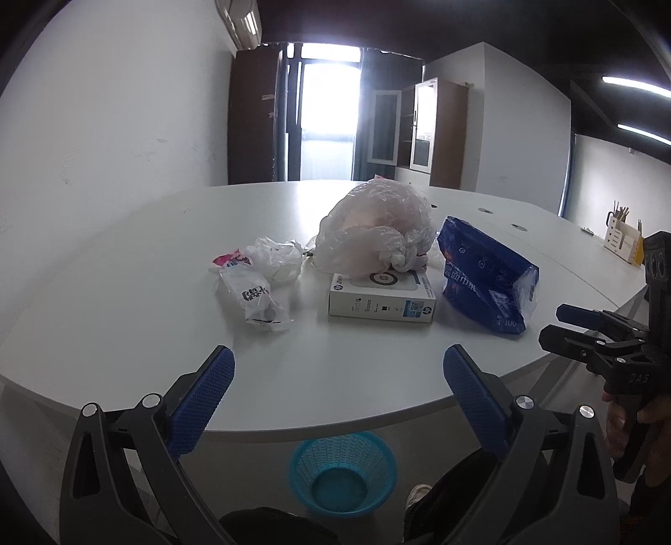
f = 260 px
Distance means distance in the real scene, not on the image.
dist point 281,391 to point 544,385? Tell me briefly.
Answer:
~592 millimetres
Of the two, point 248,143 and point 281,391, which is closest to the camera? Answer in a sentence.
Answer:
Point 281,391 is in front.
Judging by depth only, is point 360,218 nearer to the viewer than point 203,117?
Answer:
Yes
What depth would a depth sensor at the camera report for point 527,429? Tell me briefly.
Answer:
About 52 millimetres.
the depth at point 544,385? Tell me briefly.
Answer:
About 418 millimetres.
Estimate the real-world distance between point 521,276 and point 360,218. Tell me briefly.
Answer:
214 millimetres or so.
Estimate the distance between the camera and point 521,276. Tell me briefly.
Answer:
Close to 260 millimetres.
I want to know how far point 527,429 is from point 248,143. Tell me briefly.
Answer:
Around 2582 millimetres.
